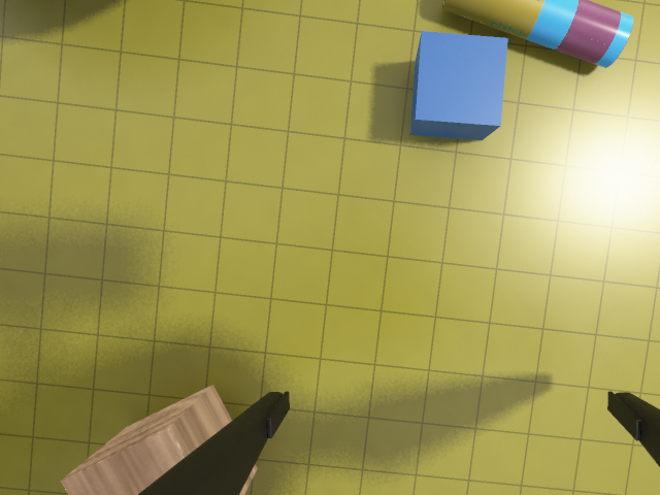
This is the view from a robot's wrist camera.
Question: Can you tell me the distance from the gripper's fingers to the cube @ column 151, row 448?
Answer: About 95 millimeters

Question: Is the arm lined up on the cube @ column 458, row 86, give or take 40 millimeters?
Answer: No

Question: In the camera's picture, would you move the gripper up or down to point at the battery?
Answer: Up

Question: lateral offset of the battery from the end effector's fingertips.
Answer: 37 millimeters to the right

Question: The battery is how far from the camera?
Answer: About 161 millimeters

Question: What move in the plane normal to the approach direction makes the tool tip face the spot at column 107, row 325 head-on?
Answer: 130 millimeters to the left, 20 millimeters up

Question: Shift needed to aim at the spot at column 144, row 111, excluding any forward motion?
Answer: 113 millimeters to the left, 102 millimeters up

